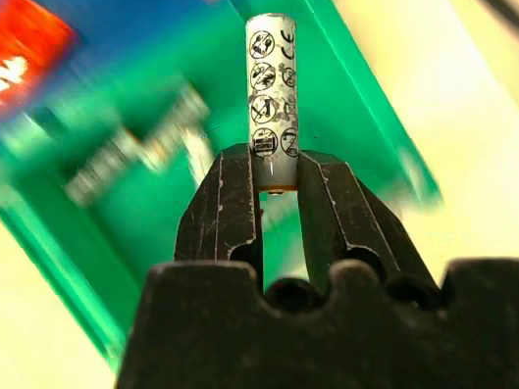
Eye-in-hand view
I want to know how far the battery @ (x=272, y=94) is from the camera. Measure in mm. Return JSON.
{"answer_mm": 101}
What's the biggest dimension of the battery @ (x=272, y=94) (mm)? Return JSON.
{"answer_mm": 48}
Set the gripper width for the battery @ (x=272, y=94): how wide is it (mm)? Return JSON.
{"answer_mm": 13}
